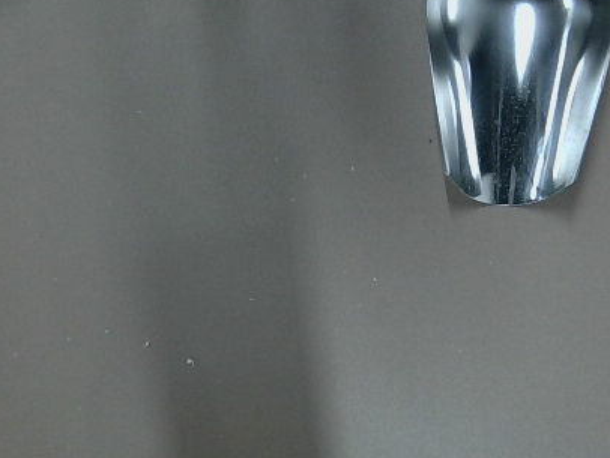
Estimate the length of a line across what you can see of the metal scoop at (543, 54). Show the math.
Real span ≈ 9.2 cm
Edges: (430, 54), (609, 54)
Span in the image = 609 - 430 = 179 px
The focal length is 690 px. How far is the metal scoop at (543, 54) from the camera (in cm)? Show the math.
Distance from the camera = focal length * real span / span in the image = 690 * 9.2 / 179 = 35.5 cm
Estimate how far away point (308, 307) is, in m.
0.390
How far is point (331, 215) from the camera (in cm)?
38.9
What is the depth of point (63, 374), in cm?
39.9
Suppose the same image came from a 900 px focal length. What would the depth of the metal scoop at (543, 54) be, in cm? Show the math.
Distance from the camera = focal length * real span / span in the image = 900 * 9.2 / 179 = 46.3 cm
